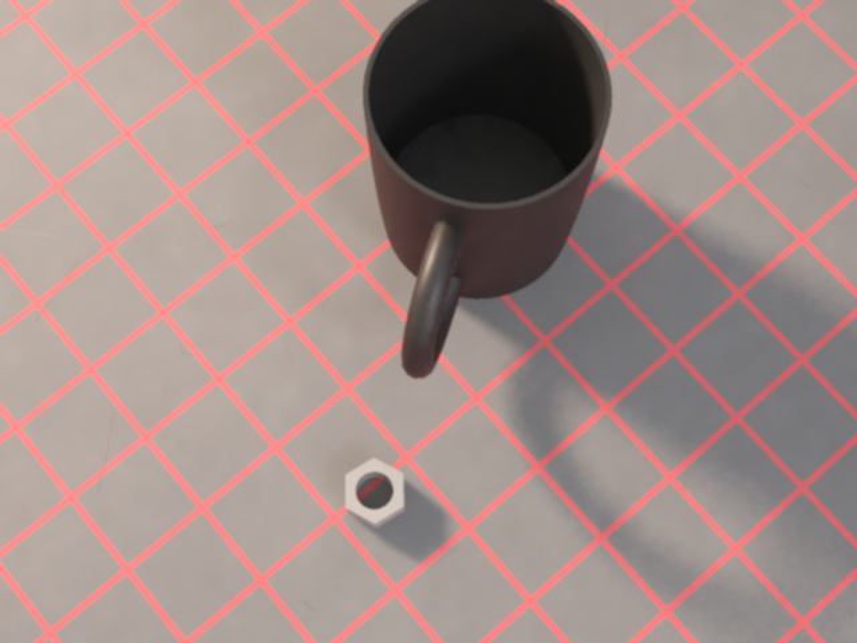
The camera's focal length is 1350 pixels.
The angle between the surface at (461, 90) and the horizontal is 88°.
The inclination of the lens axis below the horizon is 73°.
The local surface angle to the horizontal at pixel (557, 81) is 89°.
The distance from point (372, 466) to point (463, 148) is 12.1 centimetres.
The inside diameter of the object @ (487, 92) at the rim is 7.1 centimetres.
